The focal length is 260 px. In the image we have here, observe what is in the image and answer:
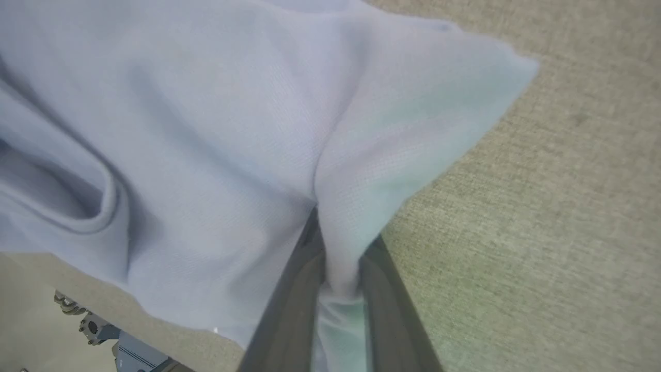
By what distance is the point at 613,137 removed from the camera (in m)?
0.077
